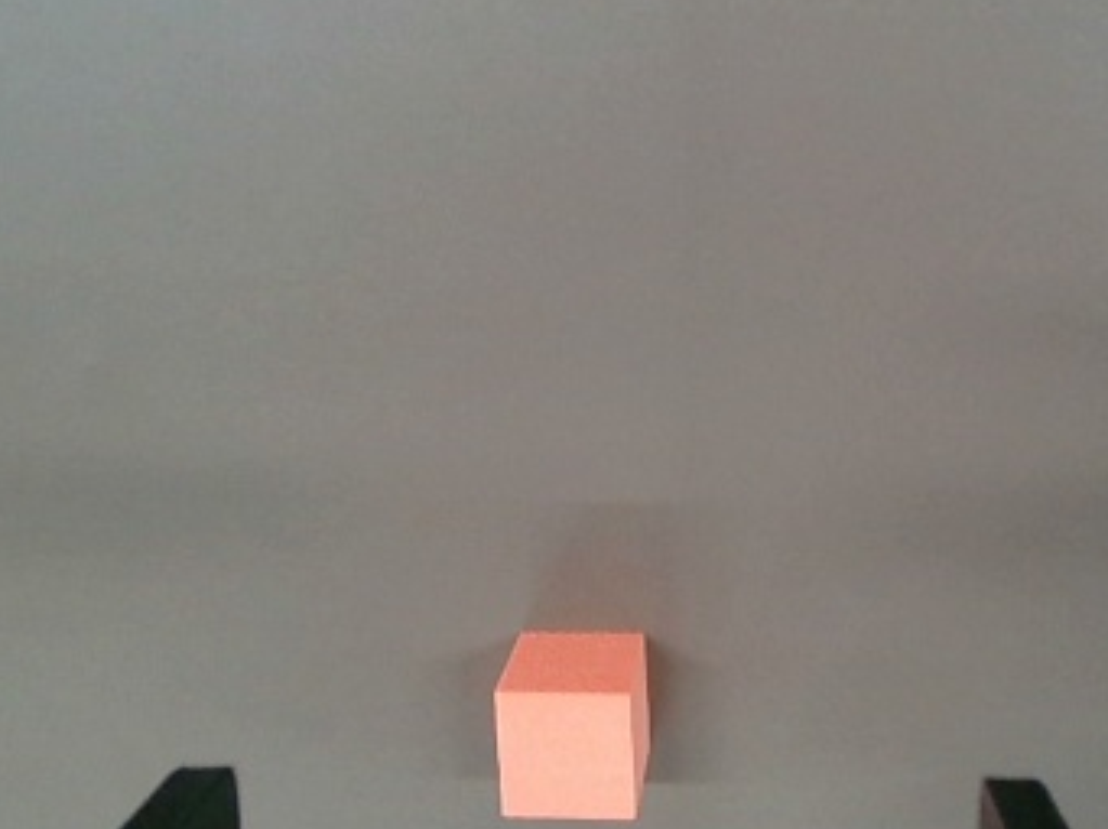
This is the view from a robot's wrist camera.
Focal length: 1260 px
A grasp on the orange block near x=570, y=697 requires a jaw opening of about 7 centimetres.
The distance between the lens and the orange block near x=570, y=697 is 55 centimetres.
